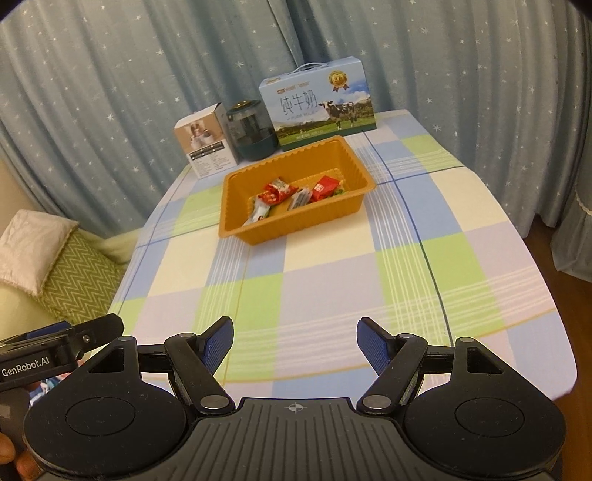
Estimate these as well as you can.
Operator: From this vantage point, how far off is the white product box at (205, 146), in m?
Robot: Approximately 0.721 meters.
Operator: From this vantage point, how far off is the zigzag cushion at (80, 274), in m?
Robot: Approximately 0.946 meters.
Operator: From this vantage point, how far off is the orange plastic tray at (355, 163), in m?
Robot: Approximately 0.468 meters.
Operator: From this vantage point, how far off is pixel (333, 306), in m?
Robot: Approximately 0.367 meters.
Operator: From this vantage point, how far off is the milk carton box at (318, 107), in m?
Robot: Approximately 0.649 meters.
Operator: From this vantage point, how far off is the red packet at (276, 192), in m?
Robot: Approximately 0.552 meters.
